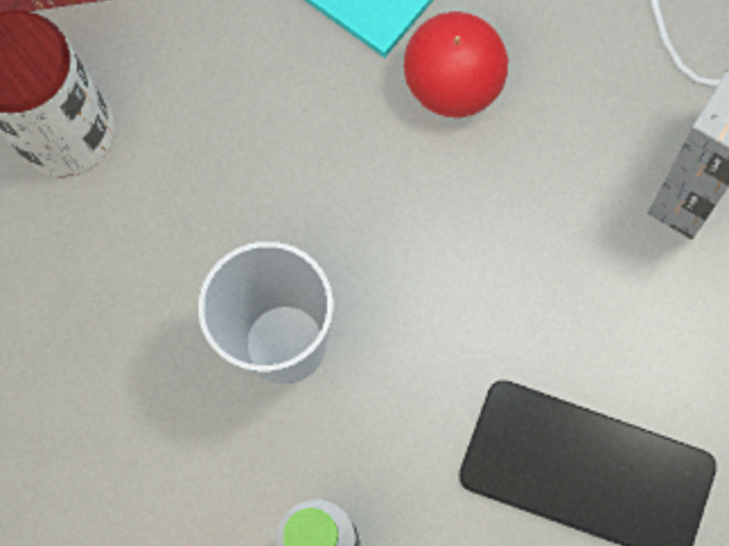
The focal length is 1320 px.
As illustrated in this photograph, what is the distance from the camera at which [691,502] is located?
2.756ft

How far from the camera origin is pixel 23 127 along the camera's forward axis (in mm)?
835

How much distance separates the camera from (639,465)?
848 millimetres

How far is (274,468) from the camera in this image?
34.18 inches

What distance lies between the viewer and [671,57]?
36.47 inches

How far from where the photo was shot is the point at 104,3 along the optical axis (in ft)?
3.145

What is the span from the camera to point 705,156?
2.513 ft
